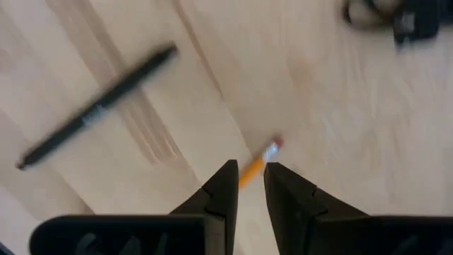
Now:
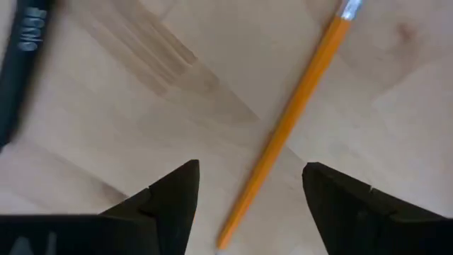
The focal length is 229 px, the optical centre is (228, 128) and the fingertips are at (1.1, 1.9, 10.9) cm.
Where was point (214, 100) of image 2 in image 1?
[184, 178]
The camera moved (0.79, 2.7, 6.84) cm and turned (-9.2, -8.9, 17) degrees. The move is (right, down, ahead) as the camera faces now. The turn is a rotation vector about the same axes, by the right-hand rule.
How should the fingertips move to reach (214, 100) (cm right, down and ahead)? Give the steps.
Match in image 1: (184, 178)
Lens distortion: small
With the camera's turn undone = (184, 178) rotated by (9.2, 8.9, -17) degrees = (231, 146)
Disparity in y = 146 - 100 = 46 px
Pixels from centre = 146 - 128 = 18 px
Depth = (focal length * move down - pixels from centre * move ahead) / disparity = (229 * 2.7 - 18 * 6.84) / 46 = (618.3 - 123.12) / 46 = 495.18 / 46 = 10.8 cm
Right of the camera = (x - centre x) * depth / focal length = (214 - 228) * 10.8 / 229 = -0.7 cm
Down from the camera = (y - centre y) * depth / focal length = (100 - 128) * 10.8 / 229 = -1.3 cm
Offset = (right, down, depth) - fingertips = (-0.7, -1.3, 10.8) - (1.1, 1.9, 10.9) = (-1.8, -3.2, -0.1) cm
Is that point where the fingertips would close? no
